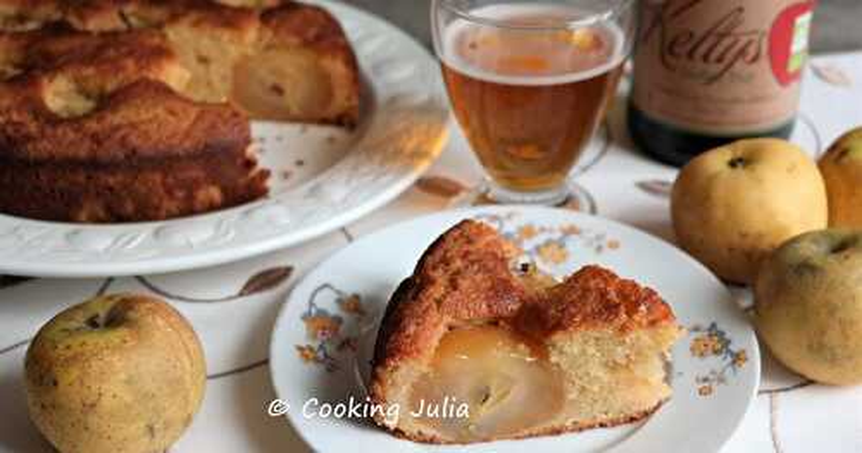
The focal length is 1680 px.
The real width of the apple at <745, 204> is roughly 70 mm.
The camera sees the cake at <514, 348> at a depth of 672 mm.
The amber liquid in glass is roughly 80 mm across.
Measured end to end, the cake at <514, 348> is approximately 117 mm.
